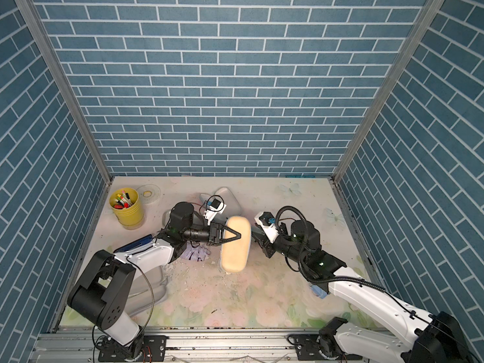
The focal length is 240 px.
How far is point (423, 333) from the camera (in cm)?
41.9
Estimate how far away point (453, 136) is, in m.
0.67
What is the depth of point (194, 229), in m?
0.73
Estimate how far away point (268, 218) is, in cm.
65.9
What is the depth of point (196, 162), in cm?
120.0
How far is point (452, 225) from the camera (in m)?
0.67
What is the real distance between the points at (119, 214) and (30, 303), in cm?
38.3
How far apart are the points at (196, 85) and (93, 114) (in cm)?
44.7
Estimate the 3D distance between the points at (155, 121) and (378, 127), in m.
0.92
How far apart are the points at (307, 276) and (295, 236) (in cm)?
10.1
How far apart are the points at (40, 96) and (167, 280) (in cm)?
75.8
